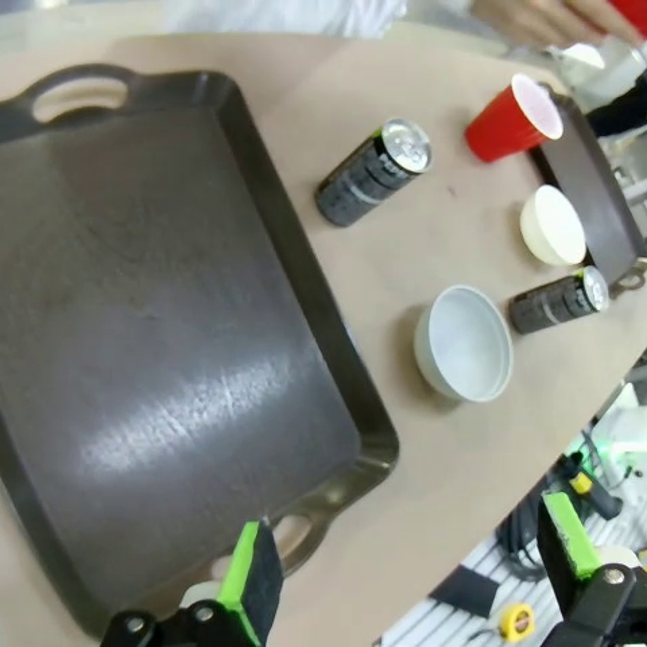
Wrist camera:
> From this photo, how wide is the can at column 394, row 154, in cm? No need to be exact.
Approximately 5cm.
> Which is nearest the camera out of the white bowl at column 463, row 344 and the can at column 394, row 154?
The can is closest.
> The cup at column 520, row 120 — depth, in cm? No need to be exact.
I'd say 55cm.
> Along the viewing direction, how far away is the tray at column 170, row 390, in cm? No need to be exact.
Approximately 32cm.
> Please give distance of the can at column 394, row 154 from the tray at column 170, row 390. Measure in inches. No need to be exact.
Around 9in, point to point.
